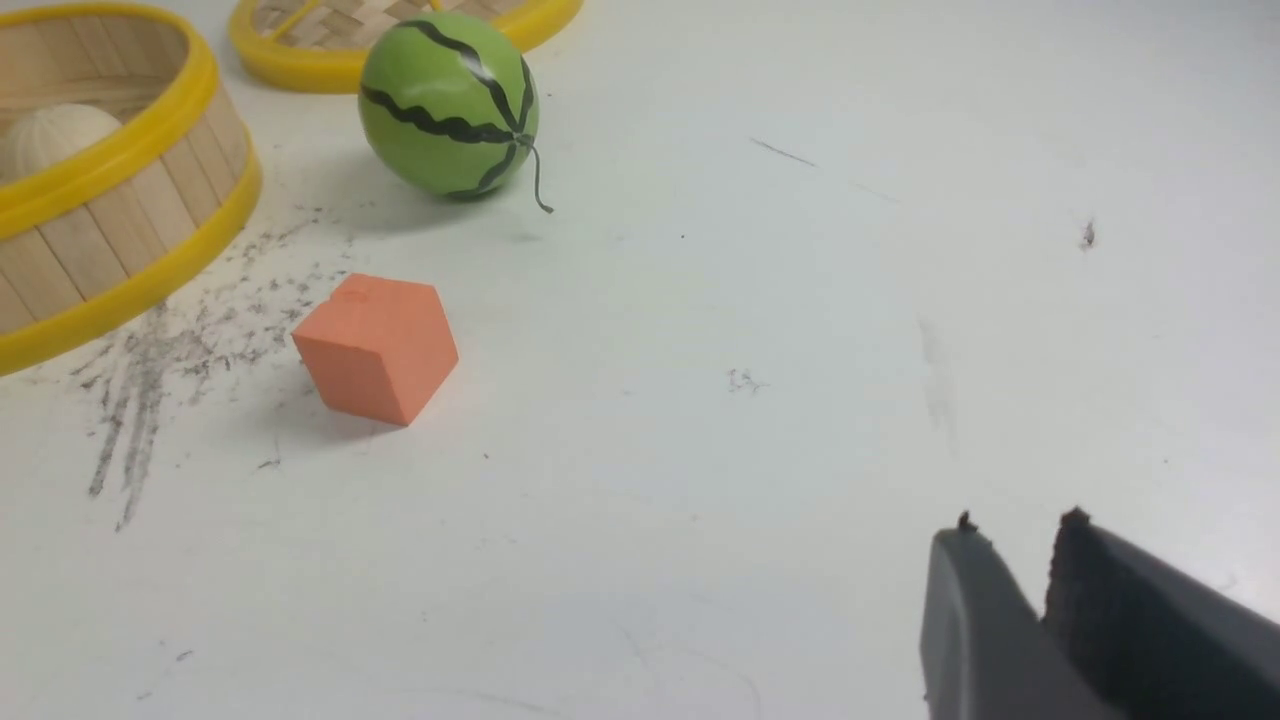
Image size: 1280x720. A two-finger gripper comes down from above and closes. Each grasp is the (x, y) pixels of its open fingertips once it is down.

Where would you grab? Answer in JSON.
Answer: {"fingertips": [[277, 360], [497, 385]]}

